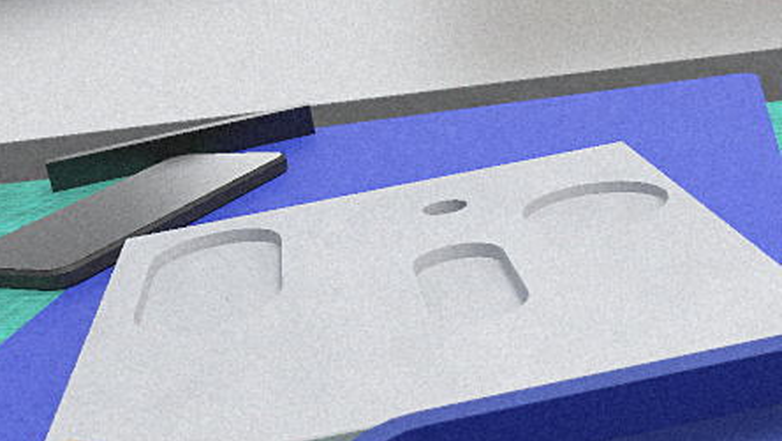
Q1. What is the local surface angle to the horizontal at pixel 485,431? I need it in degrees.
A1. 90 degrees

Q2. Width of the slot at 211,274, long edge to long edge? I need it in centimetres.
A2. 4.5 centimetres

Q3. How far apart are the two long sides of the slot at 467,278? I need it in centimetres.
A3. 2.7 centimetres

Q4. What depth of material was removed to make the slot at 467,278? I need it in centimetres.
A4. 0.5 centimetres

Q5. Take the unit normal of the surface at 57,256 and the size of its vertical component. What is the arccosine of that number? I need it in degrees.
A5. 0 degrees

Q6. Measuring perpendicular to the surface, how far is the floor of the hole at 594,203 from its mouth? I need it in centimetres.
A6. 0.4 centimetres

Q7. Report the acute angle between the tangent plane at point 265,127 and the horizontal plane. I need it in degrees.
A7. 90 degrees

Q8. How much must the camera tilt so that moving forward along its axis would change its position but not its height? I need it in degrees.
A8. 17 degrees

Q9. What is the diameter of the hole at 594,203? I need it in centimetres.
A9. 4.5 centimetres

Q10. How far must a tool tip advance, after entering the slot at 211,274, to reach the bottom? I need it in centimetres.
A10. 0.5 centimetres

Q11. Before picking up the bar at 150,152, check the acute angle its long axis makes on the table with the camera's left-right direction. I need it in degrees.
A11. 13 degrees

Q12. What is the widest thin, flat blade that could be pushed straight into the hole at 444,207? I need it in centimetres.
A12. 1.5 centimetres

